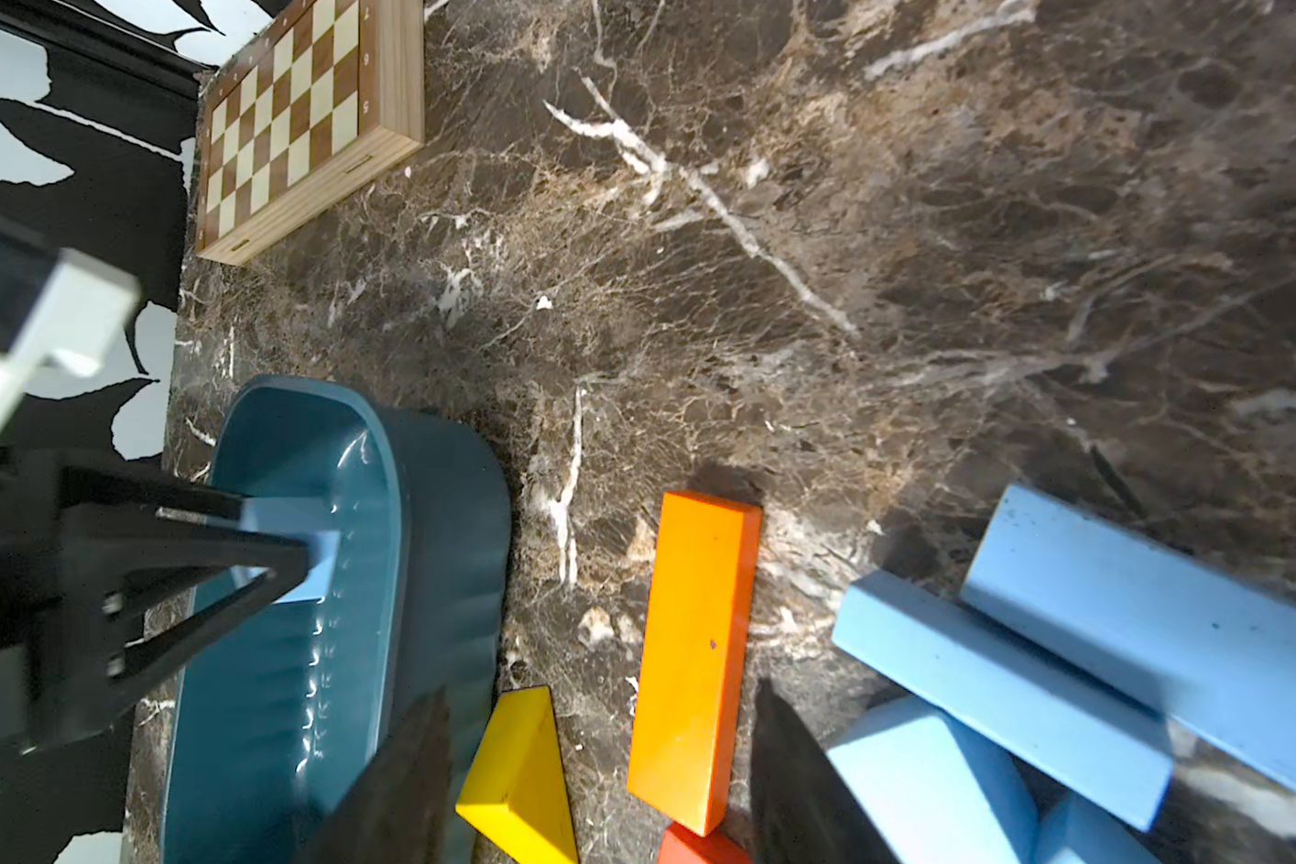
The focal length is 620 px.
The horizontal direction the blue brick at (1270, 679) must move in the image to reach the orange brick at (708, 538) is left.
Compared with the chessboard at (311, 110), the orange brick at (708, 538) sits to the right in the photo.
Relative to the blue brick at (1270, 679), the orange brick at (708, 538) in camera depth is farther.
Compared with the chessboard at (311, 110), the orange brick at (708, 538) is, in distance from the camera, closer.
